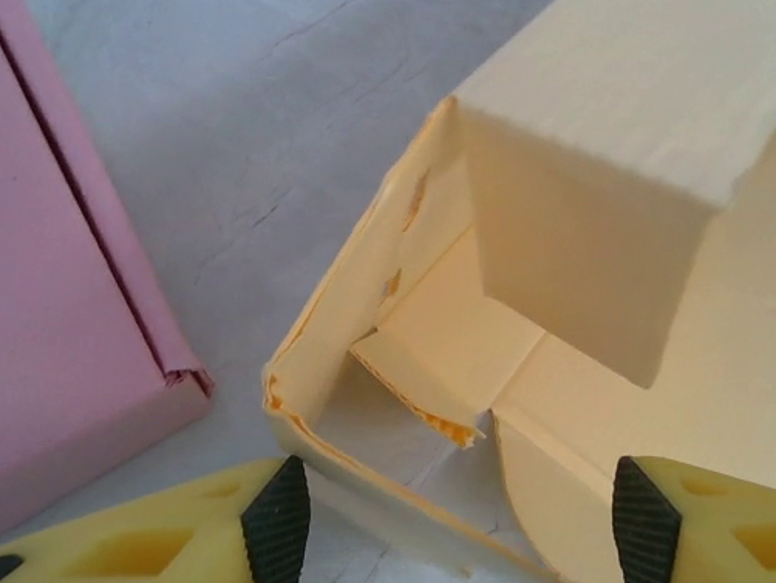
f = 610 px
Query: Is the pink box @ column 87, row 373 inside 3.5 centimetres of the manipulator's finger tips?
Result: No
